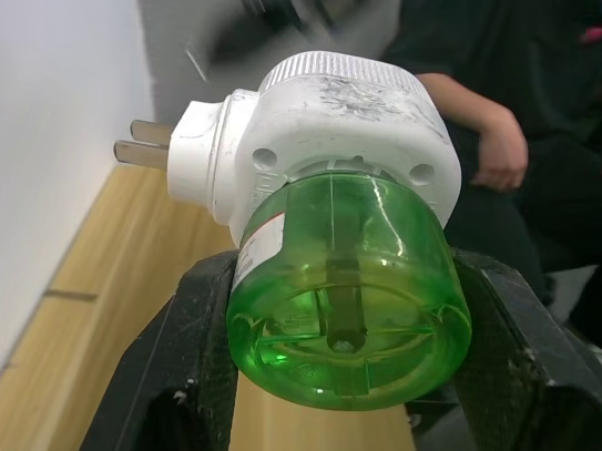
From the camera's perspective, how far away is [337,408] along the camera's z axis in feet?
0.272

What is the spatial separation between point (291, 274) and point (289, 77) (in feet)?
0.156

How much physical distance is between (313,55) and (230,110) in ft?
0.075

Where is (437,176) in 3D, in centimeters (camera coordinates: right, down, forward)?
(2.8, -1.0, 8.9)

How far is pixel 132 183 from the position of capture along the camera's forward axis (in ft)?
1.747

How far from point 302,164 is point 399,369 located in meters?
0.042

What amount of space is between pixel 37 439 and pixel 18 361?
71 mm

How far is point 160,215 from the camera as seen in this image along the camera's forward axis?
482mm

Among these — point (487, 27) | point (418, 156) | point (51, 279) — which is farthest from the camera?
point (487, 27)

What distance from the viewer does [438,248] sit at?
0.073 metres

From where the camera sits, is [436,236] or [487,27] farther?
[487,27]

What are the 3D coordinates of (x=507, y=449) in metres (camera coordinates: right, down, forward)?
(0.031, 0.034, 0.065)

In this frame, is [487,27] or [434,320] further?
[487,27]

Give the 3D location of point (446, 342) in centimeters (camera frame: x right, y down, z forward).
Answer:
(2.4, 1.9, 7.2)

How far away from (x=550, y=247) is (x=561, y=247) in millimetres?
20

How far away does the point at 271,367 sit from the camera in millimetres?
78

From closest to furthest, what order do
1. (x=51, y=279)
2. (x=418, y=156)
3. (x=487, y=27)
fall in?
1. (x=418, y=156)
2. (x=51, y=279)
3. (x=487, y=27)

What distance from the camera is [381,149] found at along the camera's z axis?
85mm

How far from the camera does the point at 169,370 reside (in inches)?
2.37

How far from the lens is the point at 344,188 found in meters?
0.079

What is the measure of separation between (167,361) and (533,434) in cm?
5.3

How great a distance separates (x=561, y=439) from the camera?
0.195 feet

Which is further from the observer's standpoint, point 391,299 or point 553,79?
point 553,79
